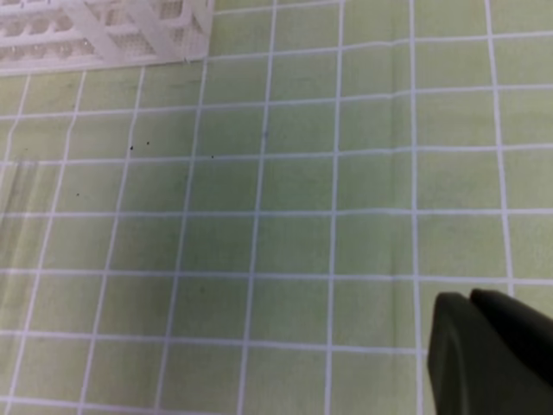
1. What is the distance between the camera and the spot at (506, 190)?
I'd say 29.7 centimeters.
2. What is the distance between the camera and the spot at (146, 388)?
I'd say 30.1 centimeters.
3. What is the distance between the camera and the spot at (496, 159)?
I'd say 30.4 centimeters.
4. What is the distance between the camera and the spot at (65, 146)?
I'd say 37.4 centimeters.
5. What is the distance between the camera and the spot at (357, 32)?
I'd say 35.5 centimeters.
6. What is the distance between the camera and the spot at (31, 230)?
I'd say 35.4 centimeters.
